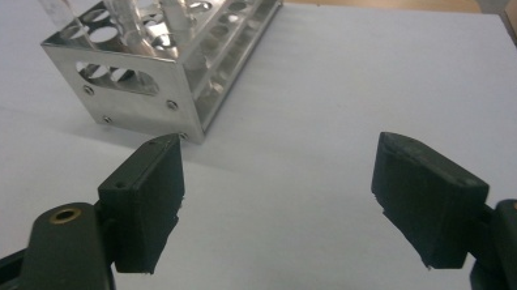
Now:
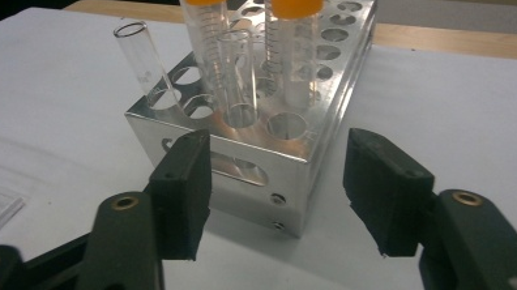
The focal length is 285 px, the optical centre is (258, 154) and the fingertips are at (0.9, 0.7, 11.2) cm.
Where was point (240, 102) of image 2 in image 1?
[133, 29]
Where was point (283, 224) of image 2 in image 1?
[186, 133]
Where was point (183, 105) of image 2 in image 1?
[89, 34]
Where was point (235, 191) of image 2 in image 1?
[141, 105]
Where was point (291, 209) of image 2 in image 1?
[183, 113]
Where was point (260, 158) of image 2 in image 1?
[145, 65]
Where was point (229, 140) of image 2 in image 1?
[121, 53]
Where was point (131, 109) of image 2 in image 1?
[46, 40]
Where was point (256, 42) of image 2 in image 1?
out of view
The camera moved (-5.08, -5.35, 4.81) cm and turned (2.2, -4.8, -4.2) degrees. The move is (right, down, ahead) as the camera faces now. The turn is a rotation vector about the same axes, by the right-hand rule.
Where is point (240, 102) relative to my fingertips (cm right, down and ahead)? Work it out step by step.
Same point in image 1: (133, 29)
Lens distortion: small
Corrected for the turn = (133, 29) rotated by (-2.2, 4.8, 4.2) degrees = (171, 38)
Disparity in x = 171 - 240 = -69 px
Pixels from centre = 171 - 258 = -87 px
Depth = (focal length * move right - pixels from centre * move ahead) / disparity = (285 * (-5.08) - (-87) * 4.81) / (-69) = (-1447.8 - (-418.47)) / (-69) = -1029.33 / (-69) = 14.9 cm
Right of the camera = (x - centre x) * depth / focal length = (240 - 258) * 14.9 / 285 = -0.9 cm
Down from the camera = (y - centre y) * depth / focal length = (102 - 154) * 14.9 / 285 = -2.7 cm
Offset = (right, down, depth) - fingertips = (-0.9, -2.7, 14.9) - (0.9, 0.7, 11.2) = (-1.8, -3.4, 3.7) cm
Between the fingers? no
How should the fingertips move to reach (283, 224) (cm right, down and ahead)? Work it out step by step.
Same point in image 1: (186, 133)
Lens distortion: small
Corrected for the turn = (186, 133) rotated by (-2.2, 4.8, 4.2) degrees = (212, 140)
Disparity in y = 140 - 224 = -84 px
Pixels from centre = 140 - 154 = -14 px
Depth = (focal length * move down - pixels from centre * move ahead) / disparity = (285 * (-5.35) - (-14) * 4.81) / (-84) = (-1524.75 - (-67.34)) / (-84) = -1457.41 / (-84) = 17.4 cm
Right of the camera = (x - centre x) * depth / focal length = (283 - 258) * 17.4 / 285 = 1.5 cm
Down from the camera = (y - centre y) * depth / focal length = (224 - 154) * 17.4 / 285 = 4.3 cm
Offset = (right, down, depth) - fingertips = (1.5, 4.3, 17.4) - (0.9, 0.7, 11.2) = (0.6, 3.6, 6.2) cm
Between the fingers? no
